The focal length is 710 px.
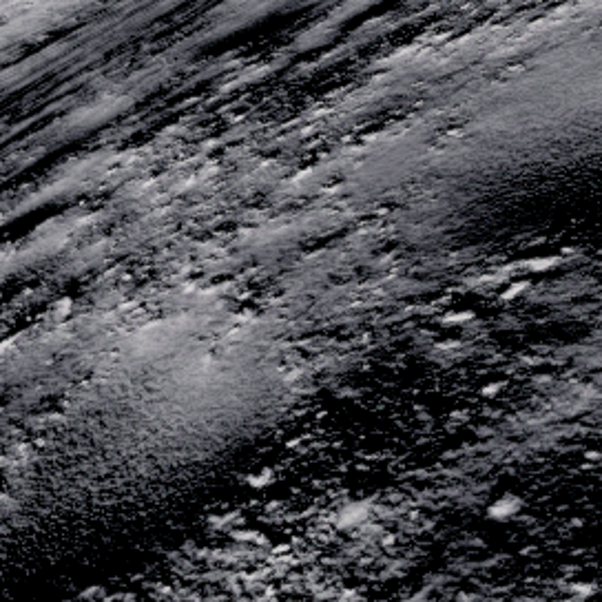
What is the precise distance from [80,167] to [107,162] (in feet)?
1.16

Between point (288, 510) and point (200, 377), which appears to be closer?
point (288, 510)

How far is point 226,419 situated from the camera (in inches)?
68.0

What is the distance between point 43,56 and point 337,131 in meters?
19.2

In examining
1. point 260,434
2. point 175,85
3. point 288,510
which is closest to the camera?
point 288,510

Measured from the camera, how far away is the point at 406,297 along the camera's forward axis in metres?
1.67

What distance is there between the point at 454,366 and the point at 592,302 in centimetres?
30

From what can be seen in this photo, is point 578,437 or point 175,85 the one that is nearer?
point 578,437

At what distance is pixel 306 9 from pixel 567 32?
264 cm

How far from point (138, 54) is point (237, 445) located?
6.19 metres

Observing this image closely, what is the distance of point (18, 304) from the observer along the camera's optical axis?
3.24m

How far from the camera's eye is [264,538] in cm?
137

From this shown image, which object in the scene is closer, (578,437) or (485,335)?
(578,437)

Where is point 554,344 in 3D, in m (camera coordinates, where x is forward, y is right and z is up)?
(1.29, 0.48, -0.08)

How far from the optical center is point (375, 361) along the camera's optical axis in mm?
1561

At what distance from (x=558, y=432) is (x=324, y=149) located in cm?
177

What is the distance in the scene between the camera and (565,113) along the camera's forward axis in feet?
6.17

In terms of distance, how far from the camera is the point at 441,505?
3.88 feet

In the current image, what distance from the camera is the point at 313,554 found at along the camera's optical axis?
1273 mm

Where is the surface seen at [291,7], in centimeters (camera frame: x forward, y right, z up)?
(485, -5, 205)

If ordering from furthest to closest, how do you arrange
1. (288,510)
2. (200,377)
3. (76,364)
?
(76,364) > (200,377) > (288,510)

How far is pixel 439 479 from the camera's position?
1.22 meters

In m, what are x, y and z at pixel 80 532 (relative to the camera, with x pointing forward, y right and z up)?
(1.73, -0.47, -0.51)
